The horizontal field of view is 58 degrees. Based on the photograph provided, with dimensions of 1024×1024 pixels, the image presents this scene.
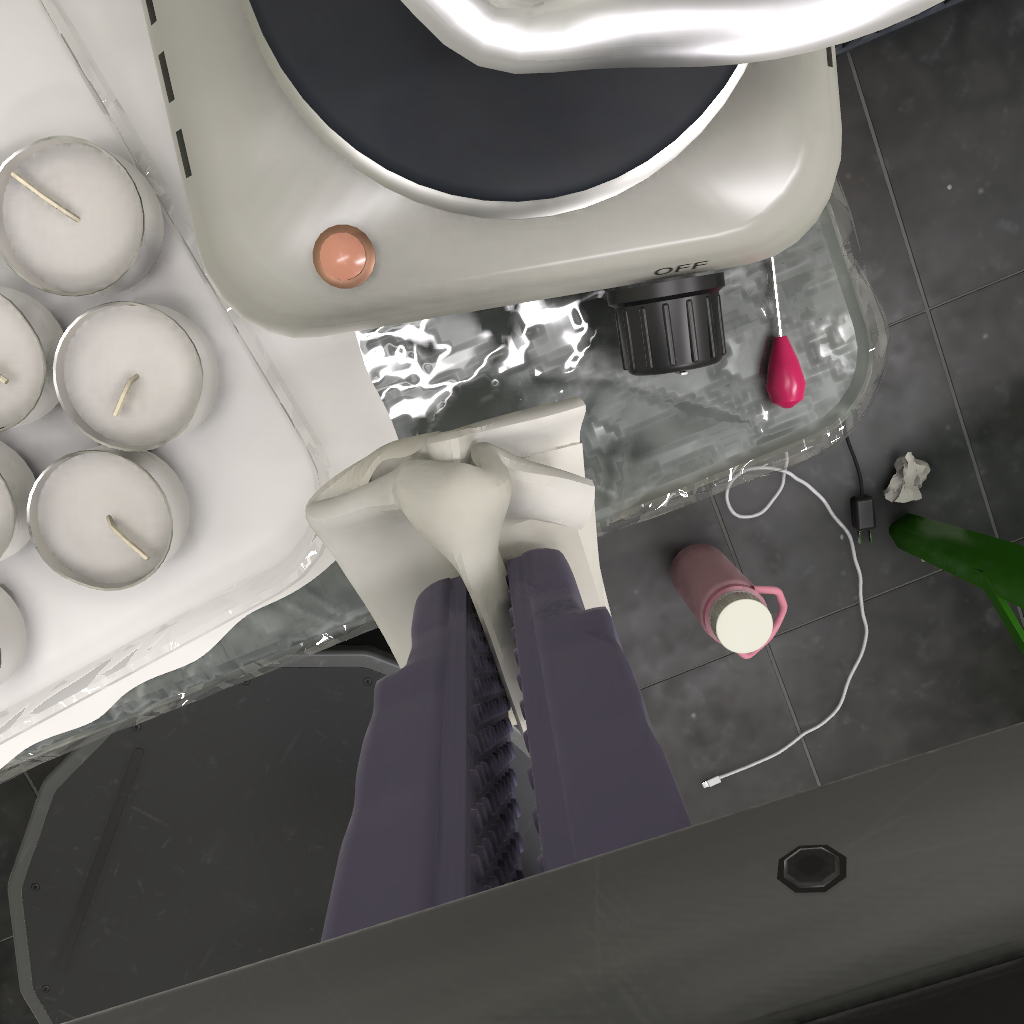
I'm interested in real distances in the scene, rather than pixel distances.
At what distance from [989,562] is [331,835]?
68.7 centimetres

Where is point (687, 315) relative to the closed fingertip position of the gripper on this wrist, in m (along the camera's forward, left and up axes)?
(0.021, -0.040, 0.065)

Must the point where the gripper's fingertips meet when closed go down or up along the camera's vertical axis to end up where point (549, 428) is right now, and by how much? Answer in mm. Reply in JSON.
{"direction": "up", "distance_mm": 37}

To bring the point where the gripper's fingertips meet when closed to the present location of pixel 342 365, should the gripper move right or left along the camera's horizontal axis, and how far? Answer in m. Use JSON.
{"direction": "left", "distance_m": 0.044}

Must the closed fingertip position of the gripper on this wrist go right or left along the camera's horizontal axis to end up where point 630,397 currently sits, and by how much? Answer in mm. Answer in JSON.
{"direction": "right", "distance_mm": 33}

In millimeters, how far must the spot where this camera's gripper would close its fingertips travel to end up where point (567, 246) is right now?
76

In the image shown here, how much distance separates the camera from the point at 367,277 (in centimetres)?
18.6

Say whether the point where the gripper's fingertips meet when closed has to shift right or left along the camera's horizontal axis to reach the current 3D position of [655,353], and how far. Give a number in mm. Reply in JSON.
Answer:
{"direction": "right", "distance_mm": 34}

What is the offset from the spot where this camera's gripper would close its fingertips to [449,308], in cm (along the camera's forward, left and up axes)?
(1.5, 1.2, 6.5)

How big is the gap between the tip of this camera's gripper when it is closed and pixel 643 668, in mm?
964

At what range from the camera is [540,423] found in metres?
0.175

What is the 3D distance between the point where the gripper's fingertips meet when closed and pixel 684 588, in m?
0.853

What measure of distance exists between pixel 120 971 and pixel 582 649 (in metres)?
0.966

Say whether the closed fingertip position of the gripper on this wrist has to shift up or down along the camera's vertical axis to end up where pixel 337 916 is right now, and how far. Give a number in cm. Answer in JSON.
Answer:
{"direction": "down", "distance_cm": 1.9}

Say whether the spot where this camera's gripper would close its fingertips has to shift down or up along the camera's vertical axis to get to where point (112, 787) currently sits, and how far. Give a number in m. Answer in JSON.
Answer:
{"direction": "down", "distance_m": 0.235}

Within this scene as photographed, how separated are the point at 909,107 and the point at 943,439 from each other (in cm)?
36.5

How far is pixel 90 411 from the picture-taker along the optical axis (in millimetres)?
236

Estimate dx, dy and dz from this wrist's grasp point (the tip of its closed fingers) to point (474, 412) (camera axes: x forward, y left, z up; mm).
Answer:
(67, 9, 48)

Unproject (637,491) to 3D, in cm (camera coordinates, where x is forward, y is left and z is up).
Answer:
(25.7, -3.5, 0.6)

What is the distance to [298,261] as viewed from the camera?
18.6cm
